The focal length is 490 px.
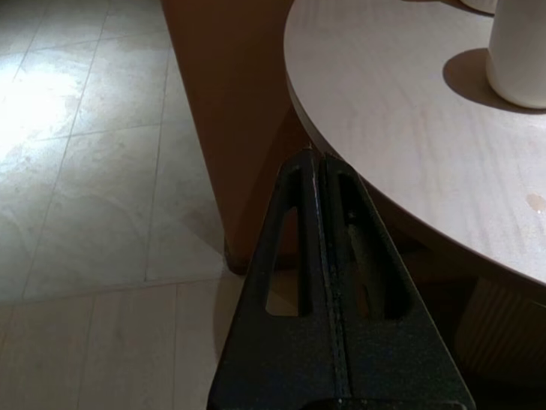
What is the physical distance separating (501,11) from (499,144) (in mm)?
94

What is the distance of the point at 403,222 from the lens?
0.326 meters

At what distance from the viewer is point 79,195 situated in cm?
139.7

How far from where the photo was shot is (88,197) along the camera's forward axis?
138.6 cm

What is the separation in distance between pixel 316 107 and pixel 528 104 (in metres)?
0.163

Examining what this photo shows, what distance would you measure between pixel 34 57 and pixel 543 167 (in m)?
1.993

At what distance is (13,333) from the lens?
3.767ft

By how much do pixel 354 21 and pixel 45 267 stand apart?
3.523 ft

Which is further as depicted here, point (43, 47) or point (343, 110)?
point (43, 47)

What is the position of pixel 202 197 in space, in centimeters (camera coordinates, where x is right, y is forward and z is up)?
(-19.6, 136.0, 2.3)

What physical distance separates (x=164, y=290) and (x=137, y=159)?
0.473 meters

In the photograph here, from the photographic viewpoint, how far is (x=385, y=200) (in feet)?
1.086

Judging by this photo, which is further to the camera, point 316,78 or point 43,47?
point 43,47

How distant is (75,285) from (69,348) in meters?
0.163

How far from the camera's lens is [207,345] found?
3.560ft

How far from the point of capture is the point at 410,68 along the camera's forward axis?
42.3 cm

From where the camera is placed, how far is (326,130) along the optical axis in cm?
38.1

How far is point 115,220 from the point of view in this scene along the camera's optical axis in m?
1.326

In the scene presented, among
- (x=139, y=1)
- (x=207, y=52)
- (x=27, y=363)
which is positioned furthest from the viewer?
(x=139, y=1)

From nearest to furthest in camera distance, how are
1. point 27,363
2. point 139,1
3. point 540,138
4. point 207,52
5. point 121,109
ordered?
point 540,138 → point 207,52 → point 27,363 → point 121,109 → point 139,1

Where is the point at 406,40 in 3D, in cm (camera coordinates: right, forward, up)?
(12.6, 45.3, 15.5)

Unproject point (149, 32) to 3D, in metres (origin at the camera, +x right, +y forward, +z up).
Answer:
(-0.497, 1.937, 0.694)

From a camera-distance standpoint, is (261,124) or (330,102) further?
(261,124)
